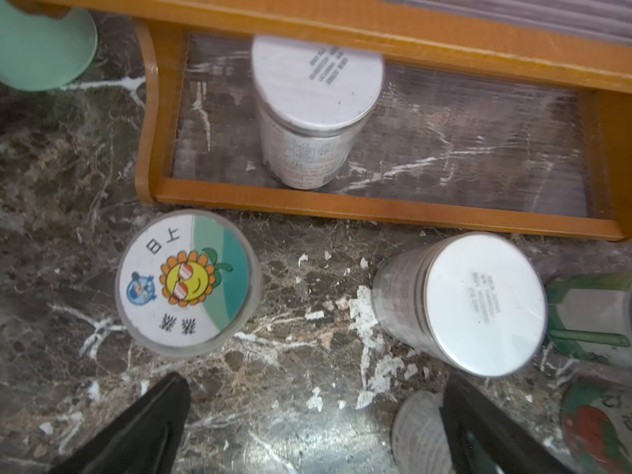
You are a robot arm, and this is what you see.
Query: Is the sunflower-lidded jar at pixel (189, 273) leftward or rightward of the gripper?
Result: Left
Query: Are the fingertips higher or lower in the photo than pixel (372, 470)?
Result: Higher
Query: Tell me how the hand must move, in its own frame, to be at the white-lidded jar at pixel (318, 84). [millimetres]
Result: Right by 3mm / up by 92mm / forward by 118mm
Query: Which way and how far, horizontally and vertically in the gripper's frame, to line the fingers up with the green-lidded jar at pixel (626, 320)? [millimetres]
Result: Right by 249mm / down by 63mm
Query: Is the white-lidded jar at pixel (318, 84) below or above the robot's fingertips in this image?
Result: Above
